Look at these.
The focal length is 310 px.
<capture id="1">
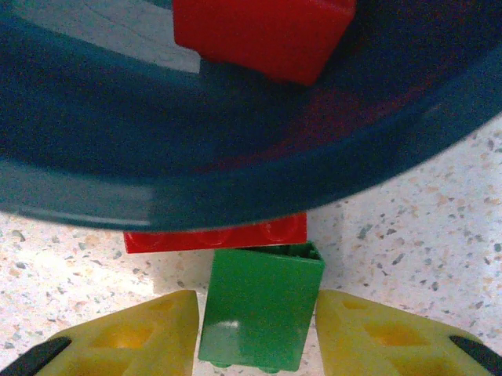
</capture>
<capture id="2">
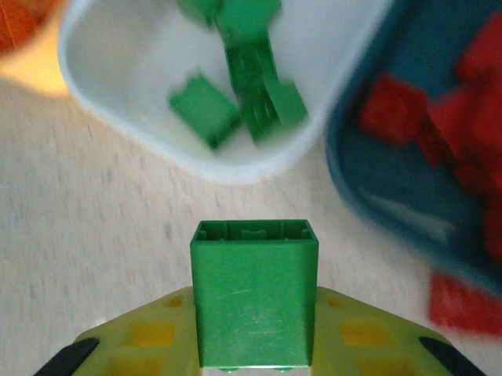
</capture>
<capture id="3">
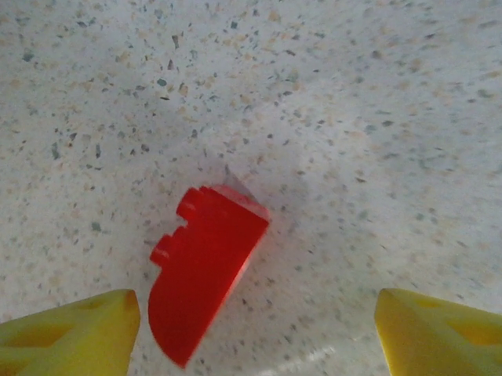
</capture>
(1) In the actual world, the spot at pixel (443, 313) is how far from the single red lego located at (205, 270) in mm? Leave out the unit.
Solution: 59
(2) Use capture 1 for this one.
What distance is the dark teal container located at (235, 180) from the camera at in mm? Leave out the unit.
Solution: 28
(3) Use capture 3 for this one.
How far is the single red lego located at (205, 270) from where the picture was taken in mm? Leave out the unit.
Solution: 82
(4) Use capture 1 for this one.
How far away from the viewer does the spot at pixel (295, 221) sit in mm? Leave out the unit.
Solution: 76
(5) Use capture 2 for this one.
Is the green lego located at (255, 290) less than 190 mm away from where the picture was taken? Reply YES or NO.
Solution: YES
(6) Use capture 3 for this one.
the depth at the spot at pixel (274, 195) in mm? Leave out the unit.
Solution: 112
